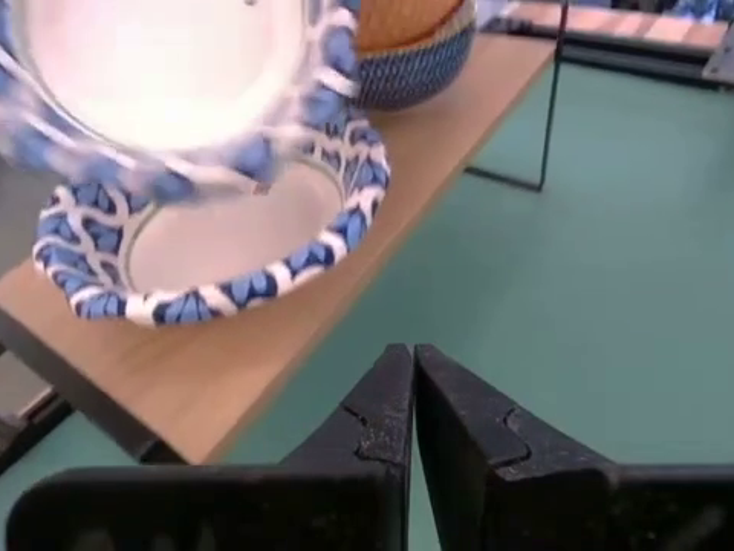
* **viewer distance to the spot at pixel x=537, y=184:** 52.4 centimeters.
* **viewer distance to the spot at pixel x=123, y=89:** 21.3 centimeters.
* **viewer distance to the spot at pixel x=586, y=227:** 47.3 centimeters.
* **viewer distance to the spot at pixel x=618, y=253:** 44.4 centimeters.
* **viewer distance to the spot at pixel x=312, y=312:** 25.4 centimeters.
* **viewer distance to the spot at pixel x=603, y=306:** 40.9 centimeters.
